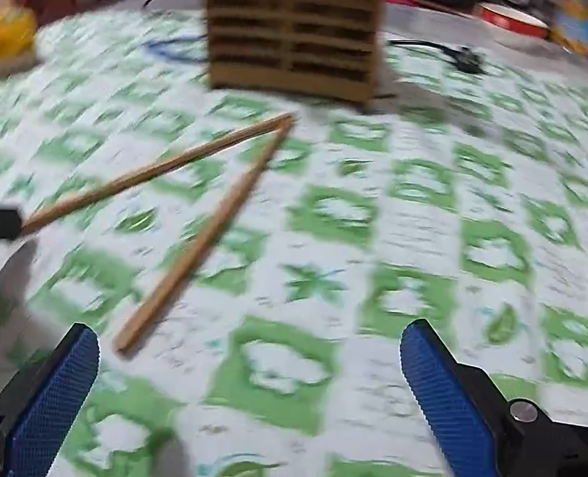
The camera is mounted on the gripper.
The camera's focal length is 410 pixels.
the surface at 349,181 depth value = 9.4 inches
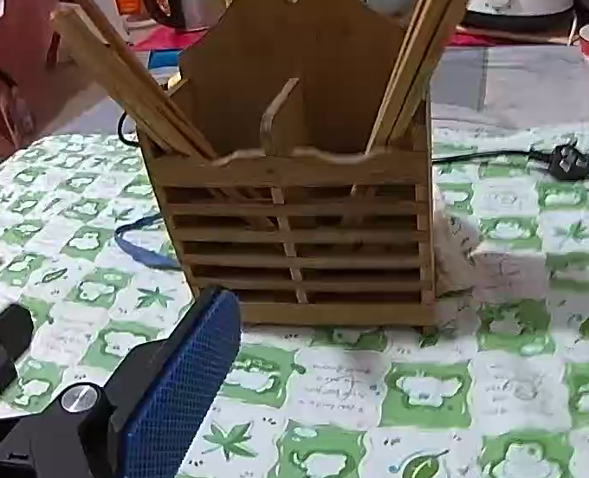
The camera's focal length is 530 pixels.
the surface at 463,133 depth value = 19.3 inches
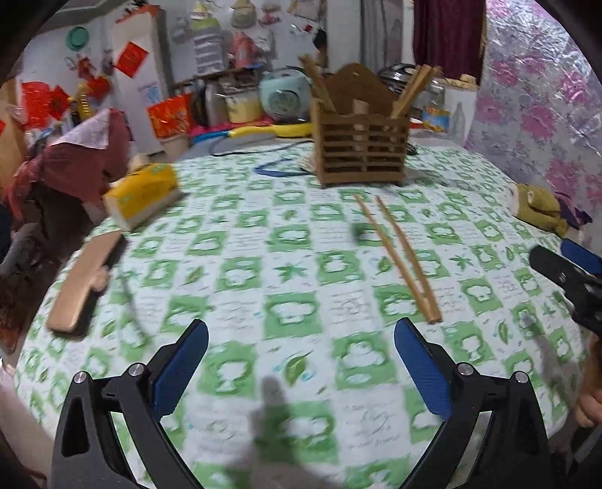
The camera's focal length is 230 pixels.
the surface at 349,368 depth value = 5.6 inches
